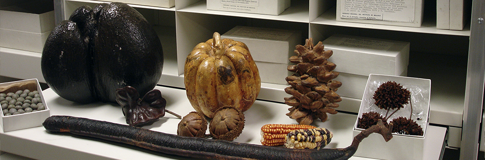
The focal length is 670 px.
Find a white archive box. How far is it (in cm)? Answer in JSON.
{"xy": [364, 60], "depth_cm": 170.3}
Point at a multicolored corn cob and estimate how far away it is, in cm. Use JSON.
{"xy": [278, 133], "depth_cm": 156.2}
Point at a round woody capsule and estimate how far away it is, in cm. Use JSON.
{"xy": [193, 125], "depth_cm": 157.4}
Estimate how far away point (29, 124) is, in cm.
166.4
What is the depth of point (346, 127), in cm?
168.9
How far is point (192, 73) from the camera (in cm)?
167.1
